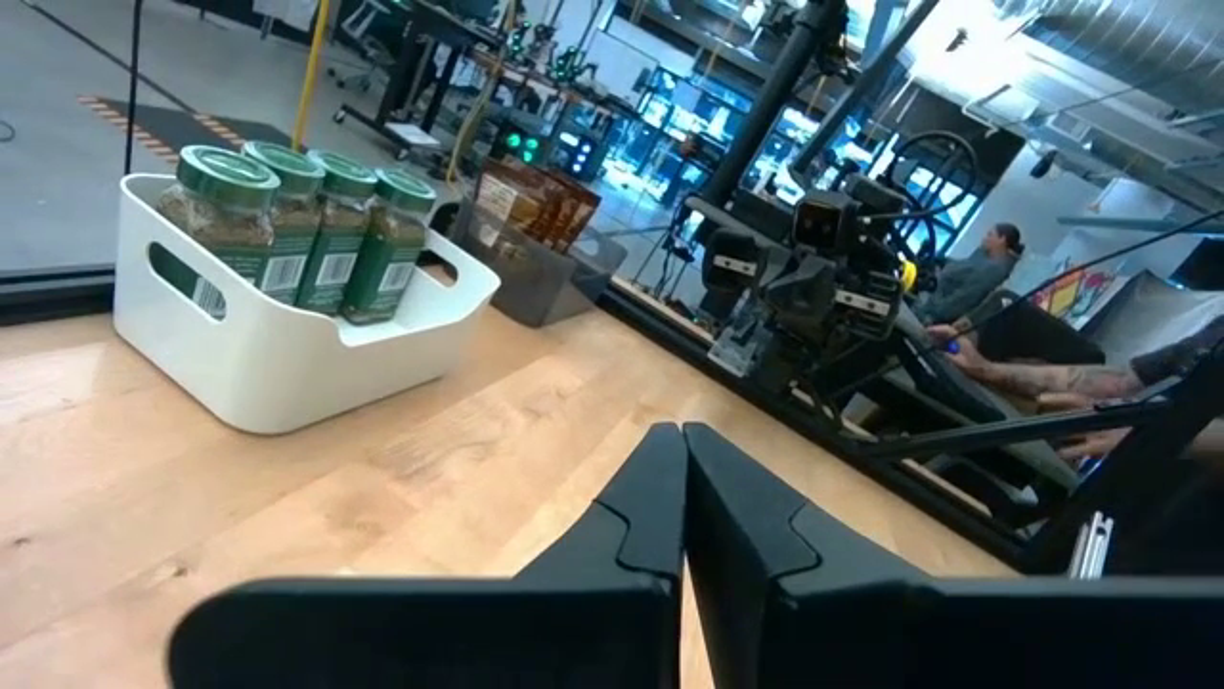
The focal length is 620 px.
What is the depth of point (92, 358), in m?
0.307
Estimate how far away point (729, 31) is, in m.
4.163
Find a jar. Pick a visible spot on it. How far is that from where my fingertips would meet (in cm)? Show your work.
Where the fingertips would meet: pixel (674, 459), depth: about 11.0 cm
Jar: pixel (402, 207), depth: about 42.6 cm
Forward = object depth - fingertip depth = 42.6 - 11.0 = 31.6 cm
Right of the fingertips: about -15.8 cm
Down from the fingertips: about -11.7 cm
Total distance = sqrt(forward^2 + right^2 + down^2) = sqrt(31.6^2 + (-15.8)^2 + (-11.7)^2) = 37.2 cm
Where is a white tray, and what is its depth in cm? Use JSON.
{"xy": [278, 364], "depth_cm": 29.3}
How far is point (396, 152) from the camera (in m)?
3.946
